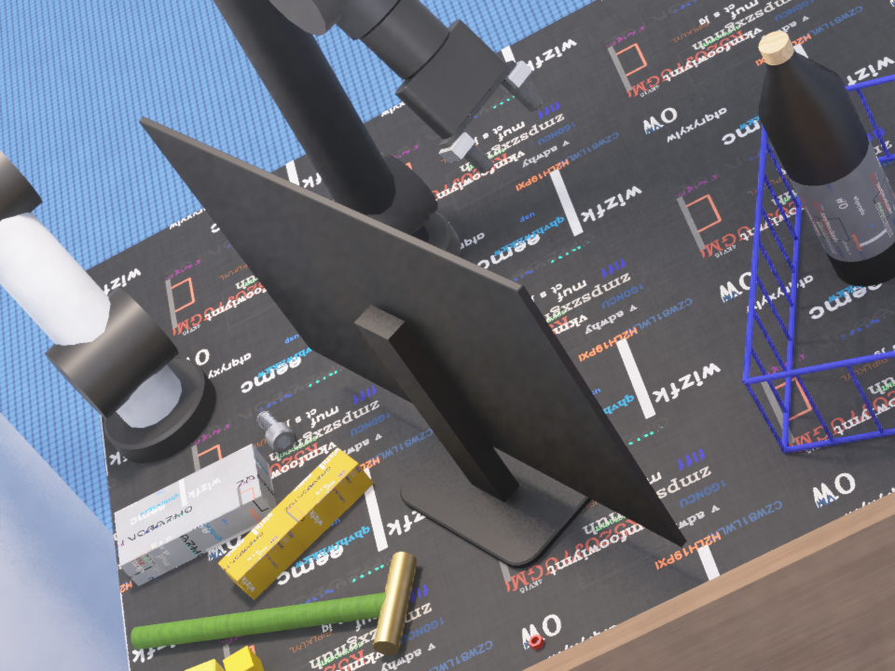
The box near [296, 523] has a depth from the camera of 2.41 m.
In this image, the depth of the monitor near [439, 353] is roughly 2.17 m.
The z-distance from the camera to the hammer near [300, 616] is 2.33 m.
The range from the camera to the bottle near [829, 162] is 2.19 m.
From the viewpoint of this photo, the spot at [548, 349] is 1.92 m away.
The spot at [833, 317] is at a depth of 2.30 m.
